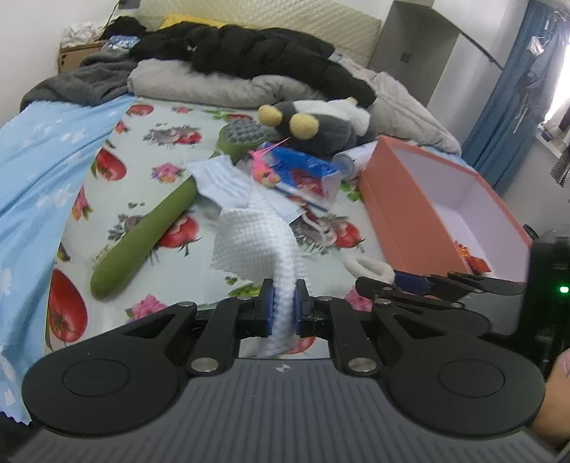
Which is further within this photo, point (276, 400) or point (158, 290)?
point (158, 290)

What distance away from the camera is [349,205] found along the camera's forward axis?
483 mm

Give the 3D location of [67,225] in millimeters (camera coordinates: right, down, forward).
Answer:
(-236, 1, 220)

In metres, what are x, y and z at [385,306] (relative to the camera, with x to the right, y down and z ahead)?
(0.039, 0.032, 0.095)

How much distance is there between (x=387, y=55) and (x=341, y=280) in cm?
226.6

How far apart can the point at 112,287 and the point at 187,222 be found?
144 millimetres

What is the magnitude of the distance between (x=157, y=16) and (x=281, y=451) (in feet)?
6.987

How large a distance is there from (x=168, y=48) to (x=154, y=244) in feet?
2.514

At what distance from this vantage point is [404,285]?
238mm

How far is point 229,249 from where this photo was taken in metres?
0.167

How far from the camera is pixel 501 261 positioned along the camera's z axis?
427 mm

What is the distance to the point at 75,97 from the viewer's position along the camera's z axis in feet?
1.668

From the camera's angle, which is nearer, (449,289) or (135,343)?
(135,343)

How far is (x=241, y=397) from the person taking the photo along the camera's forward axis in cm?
4.8

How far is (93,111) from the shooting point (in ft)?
1.626

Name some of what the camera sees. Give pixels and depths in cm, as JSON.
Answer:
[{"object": "white waffle cloth", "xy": [255, 242], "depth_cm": 15.7}, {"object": "long green massage stick", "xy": [142, 238], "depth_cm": 28.0}, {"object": "orange box", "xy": [420, 213], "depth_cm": 33.1}, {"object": "black plush toy", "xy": [320, 128], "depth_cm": 48.1}, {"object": "bed", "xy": [149, 142], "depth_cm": 45.6}, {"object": "blue face mask", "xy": [223, 181], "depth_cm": 39.0}]

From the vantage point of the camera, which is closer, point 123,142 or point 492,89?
point 123,142

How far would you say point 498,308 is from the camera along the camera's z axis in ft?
0.442
